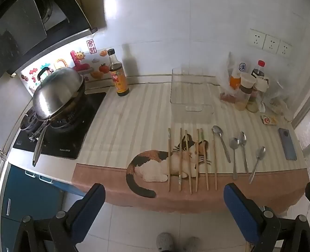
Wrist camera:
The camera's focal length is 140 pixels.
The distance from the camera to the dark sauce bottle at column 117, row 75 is 60 centimetres.
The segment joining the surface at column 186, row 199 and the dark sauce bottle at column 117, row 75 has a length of 56 centimetres.
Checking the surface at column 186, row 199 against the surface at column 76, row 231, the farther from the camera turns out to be the surface at column 186, row 199.
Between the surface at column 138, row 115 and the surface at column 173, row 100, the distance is 16 centimetres.
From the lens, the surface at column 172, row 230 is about 88 centimetres away.
